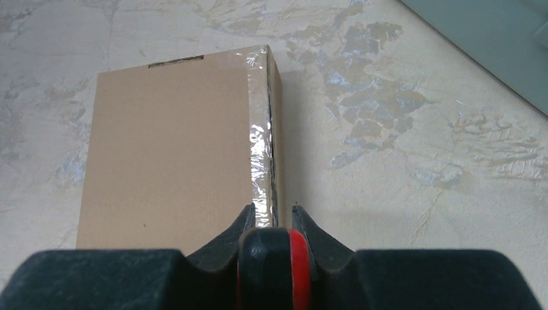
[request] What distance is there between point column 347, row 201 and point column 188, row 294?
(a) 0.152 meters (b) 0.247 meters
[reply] (b)
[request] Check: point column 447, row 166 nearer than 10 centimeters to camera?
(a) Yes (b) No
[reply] (b)
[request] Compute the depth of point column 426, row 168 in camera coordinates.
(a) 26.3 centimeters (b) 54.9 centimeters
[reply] (a)
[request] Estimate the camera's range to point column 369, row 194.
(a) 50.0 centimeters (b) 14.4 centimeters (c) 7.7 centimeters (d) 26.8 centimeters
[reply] (d)
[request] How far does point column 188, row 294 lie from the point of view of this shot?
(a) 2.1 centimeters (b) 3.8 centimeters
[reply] (b)
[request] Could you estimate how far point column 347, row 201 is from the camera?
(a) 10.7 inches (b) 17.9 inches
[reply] (a)
